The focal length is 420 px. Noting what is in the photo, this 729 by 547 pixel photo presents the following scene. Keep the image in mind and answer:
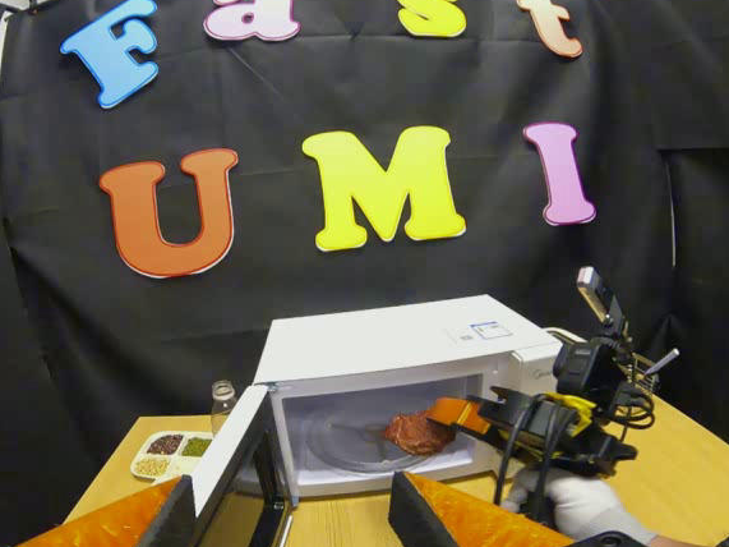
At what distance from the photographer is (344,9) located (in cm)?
80.8

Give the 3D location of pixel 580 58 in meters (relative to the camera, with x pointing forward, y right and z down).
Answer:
(0.879, 0.634, -0.689)

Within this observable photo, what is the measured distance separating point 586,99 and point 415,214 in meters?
0.63

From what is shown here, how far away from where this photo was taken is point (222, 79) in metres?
0.78

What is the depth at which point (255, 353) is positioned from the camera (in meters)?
0.82

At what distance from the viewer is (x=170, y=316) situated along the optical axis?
2.554 ft

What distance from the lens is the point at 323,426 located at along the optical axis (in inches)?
25.17

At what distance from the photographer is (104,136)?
0.71 metres

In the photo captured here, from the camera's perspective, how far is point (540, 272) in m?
0.94

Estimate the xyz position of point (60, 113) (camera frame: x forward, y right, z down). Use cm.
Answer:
(66.8, -66.0, -43.9)

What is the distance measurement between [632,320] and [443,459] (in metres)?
0.82

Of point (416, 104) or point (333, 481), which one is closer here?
point (333, 481)

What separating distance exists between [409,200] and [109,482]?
870 mm

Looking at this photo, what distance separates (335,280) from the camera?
2.838ft

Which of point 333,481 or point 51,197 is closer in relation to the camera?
point 333,481

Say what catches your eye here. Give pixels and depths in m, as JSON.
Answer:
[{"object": "small jar", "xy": [221, 399], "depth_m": 0.483}, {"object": "white microwave", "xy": [401, 357], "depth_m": 0.478}]

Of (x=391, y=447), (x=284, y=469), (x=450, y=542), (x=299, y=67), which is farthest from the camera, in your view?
(x=299, y=67)

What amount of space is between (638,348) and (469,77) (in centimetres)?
96.7
